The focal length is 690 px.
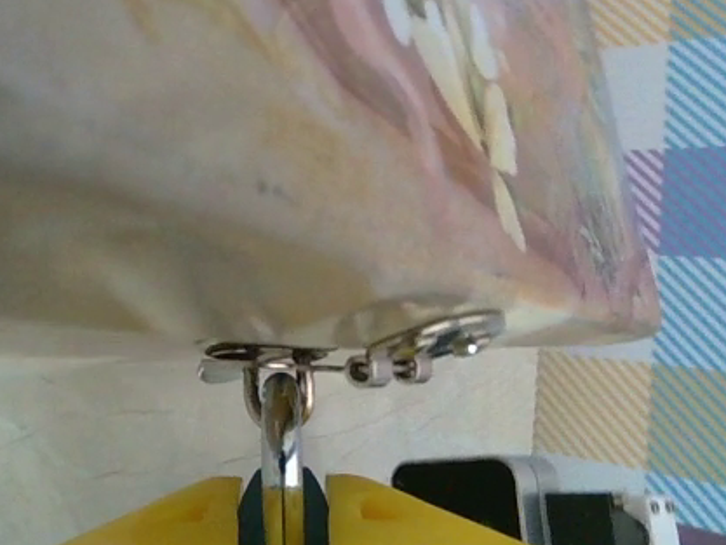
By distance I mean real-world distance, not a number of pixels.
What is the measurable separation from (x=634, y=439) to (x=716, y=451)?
0.189 feet

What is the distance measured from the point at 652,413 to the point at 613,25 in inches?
12.99

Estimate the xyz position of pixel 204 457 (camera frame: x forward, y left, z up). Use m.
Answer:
(0.220, 0.052, -0.060)

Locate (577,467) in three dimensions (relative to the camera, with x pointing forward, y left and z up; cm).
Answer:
(61.7, -18.2, -16.8)

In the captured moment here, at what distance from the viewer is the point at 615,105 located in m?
0.610

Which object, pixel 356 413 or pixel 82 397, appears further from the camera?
pixel 356 413

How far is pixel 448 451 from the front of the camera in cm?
40.8

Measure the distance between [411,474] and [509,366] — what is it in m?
0.308

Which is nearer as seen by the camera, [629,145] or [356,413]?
[356,413]

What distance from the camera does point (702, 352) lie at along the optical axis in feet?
1.890

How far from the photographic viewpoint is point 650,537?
0.187 meters

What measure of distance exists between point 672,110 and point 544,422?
0.285 metres

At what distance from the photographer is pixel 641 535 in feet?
0.603

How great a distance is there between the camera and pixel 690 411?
57.9 cm

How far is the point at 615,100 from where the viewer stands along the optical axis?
0.610m

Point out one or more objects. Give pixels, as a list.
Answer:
- metal hasp [378, 368]

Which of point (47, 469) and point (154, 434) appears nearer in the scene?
point (47, 469)

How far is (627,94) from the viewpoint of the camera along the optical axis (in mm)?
606
